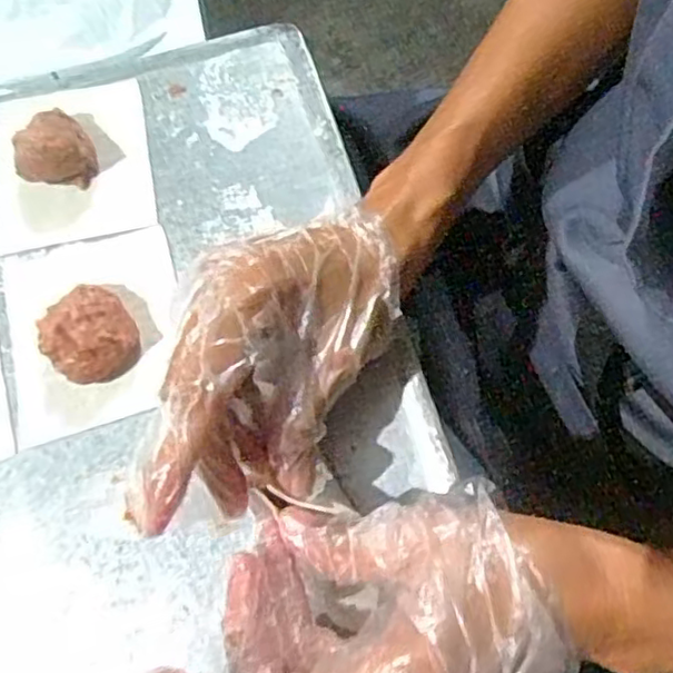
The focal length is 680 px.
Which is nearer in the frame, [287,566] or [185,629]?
[287,566]

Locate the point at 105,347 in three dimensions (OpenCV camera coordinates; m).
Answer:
(-0.096, 0.000, 0.315)

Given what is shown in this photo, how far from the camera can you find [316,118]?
34.5cm

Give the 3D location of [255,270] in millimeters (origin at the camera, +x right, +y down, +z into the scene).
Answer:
(-27, -25, 246)

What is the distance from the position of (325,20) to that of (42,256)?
100.1cm

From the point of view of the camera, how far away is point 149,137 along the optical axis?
35.6 centimetres

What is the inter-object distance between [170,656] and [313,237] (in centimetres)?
16.6

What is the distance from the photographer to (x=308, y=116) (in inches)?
13.65

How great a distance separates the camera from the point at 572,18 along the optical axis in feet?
0.928

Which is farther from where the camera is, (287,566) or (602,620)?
(287,566)

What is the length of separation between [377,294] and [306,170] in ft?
0.351

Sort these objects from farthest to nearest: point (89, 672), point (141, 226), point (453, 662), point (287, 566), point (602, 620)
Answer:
1. point (141, 226)
2. point (89, 672)
3. point (287, 566)
4. point (602, 620)
5. point (453, 662)

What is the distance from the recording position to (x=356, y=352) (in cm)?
26.7

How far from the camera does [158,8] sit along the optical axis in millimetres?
377

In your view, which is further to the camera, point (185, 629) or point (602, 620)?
point (185, 629)

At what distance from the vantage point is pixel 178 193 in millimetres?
346

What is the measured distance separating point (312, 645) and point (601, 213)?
0.203m

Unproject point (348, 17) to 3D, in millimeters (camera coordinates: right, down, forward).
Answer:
(20, -597, 1194)

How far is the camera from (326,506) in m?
0.281

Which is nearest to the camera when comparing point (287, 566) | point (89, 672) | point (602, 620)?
point (602, 620)

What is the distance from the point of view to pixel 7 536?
1.039 feet

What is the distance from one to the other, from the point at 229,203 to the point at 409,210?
0.107m

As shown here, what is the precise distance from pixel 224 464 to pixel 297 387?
36 mm
